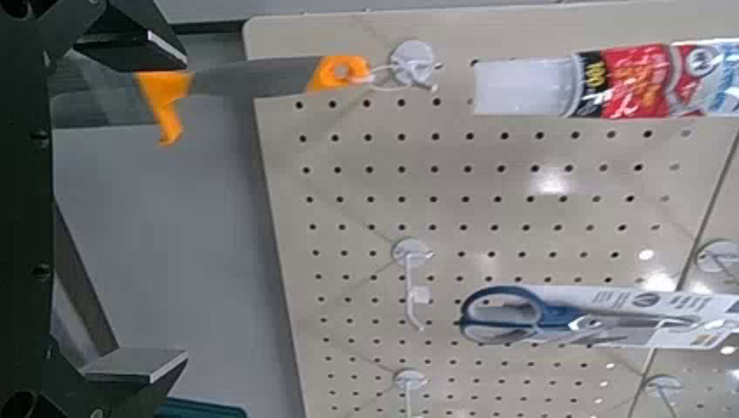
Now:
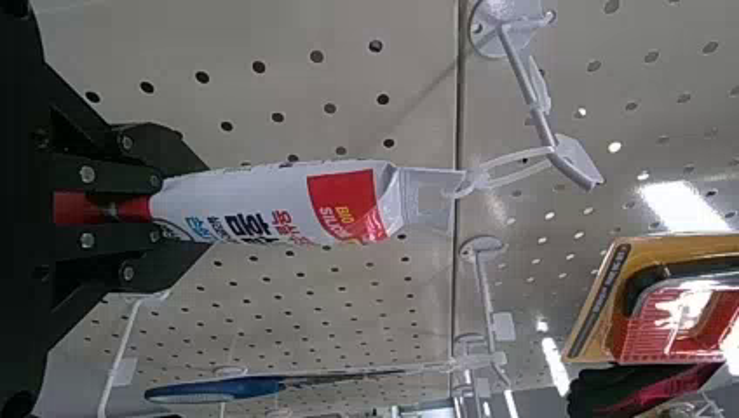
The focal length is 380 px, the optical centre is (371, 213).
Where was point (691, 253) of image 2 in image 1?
out of view
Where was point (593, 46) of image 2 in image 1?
out of view
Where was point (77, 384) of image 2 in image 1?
[229, 379]
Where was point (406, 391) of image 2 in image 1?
out of view
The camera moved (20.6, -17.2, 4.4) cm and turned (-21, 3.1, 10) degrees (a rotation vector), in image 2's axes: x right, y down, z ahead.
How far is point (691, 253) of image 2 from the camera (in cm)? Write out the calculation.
In image 1: out of view, so can't triangulate
Estimated depth ~ 20.4 cm
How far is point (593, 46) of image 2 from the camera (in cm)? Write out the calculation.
In image 1: out of view, so can't triangulate
Estimated depth ~ 18.7 cm
